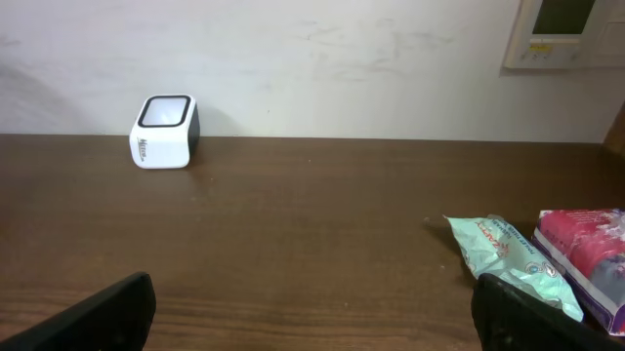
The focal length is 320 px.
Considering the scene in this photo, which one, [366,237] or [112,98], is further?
[112,98]

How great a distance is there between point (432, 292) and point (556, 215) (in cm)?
15.6

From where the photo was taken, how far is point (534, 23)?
515 millimetres

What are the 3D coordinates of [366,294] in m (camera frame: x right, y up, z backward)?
(0.054, -0.115, -0.302)

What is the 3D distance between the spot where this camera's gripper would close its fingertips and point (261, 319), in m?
0.210

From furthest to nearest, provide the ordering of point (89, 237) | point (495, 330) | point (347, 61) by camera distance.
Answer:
point (347, 61) > point (89, 237) > point (495, 330)

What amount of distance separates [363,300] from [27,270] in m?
0.344

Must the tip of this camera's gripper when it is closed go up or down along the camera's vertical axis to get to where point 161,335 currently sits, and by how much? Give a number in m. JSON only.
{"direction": "down", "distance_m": 0.101}

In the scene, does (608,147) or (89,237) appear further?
(608,147)

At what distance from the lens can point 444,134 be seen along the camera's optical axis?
625 millimetres

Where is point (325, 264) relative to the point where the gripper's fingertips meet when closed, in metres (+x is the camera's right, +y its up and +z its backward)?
(0.017, -0.061, -0.241)

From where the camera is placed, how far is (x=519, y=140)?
62.8cm

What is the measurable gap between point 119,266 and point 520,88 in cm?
68.6

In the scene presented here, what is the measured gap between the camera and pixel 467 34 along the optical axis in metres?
0.534

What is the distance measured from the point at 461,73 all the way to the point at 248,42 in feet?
1.256

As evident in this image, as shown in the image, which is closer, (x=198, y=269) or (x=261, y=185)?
(x=198, y=269)

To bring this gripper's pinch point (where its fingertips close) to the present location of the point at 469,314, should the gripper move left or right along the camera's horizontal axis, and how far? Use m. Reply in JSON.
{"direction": "right", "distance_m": 0.144}

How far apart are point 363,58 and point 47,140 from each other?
62.4 cm

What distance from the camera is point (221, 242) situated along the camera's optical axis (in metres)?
0.364

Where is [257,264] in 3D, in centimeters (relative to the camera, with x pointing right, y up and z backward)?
(-5.5, -9.6, -33.5)

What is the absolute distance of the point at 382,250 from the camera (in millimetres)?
356

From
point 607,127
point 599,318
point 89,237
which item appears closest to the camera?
point 599,318

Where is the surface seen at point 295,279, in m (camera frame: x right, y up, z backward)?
(-0.014, -0.106, -0.318)

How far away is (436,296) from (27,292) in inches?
15.36

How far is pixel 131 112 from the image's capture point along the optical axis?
61.6 cm

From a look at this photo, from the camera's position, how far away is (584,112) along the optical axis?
595 mm

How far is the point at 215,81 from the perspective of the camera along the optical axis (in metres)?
0.583
